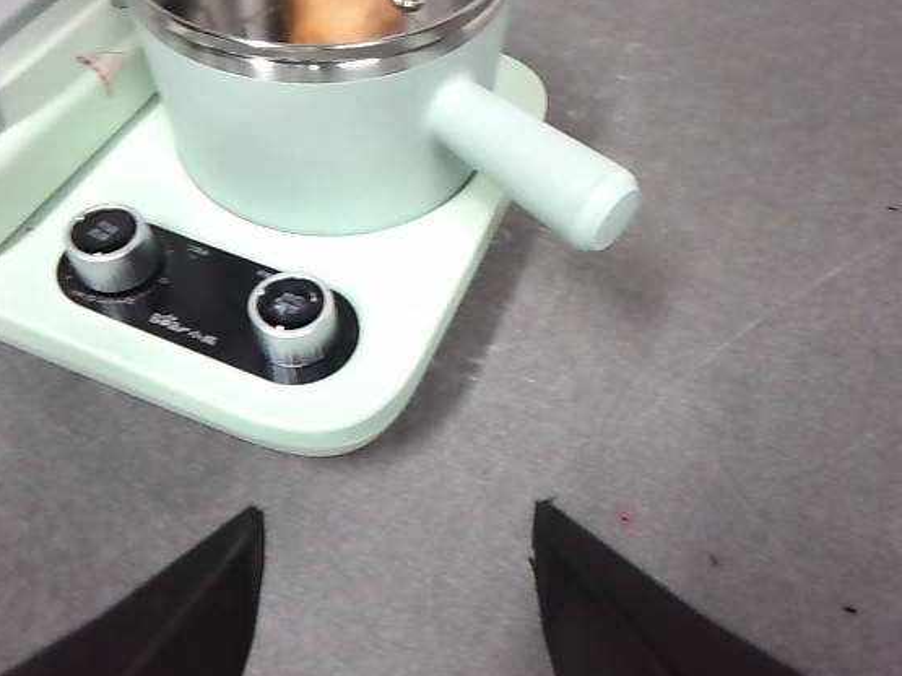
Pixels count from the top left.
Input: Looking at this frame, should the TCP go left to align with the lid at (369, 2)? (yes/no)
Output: Yes.
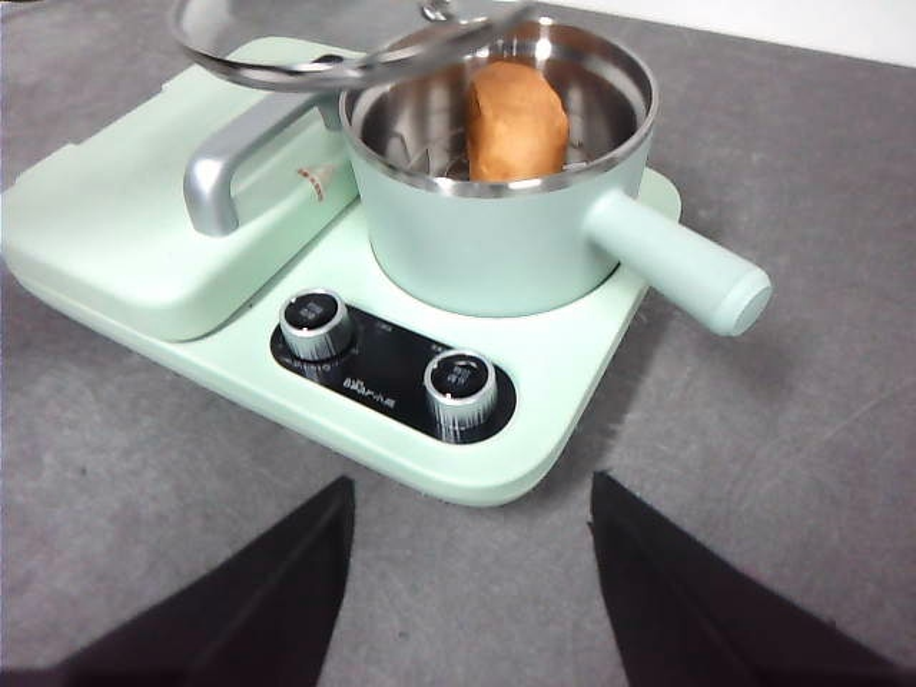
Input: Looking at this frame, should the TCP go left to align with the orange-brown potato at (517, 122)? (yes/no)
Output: No.
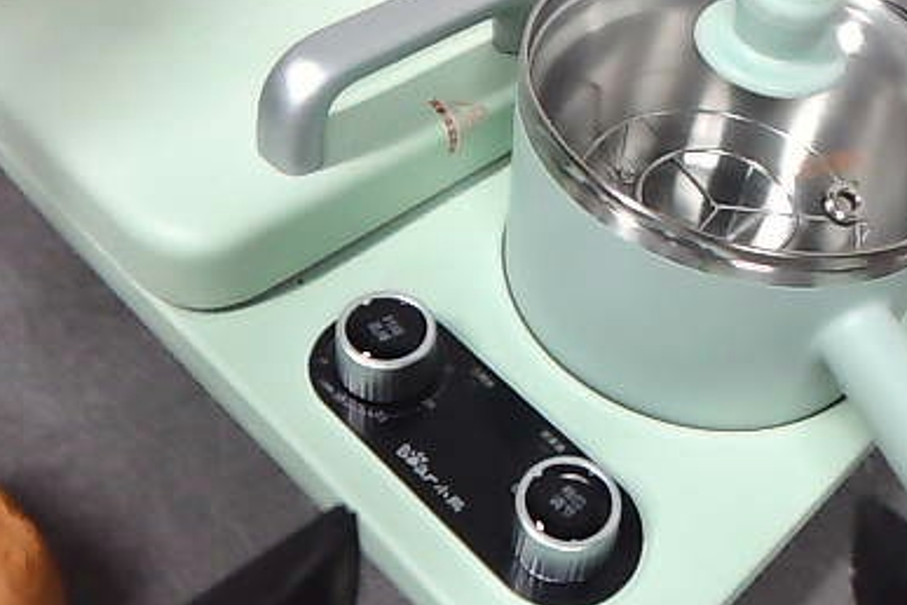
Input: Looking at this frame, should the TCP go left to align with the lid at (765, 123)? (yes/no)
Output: No.
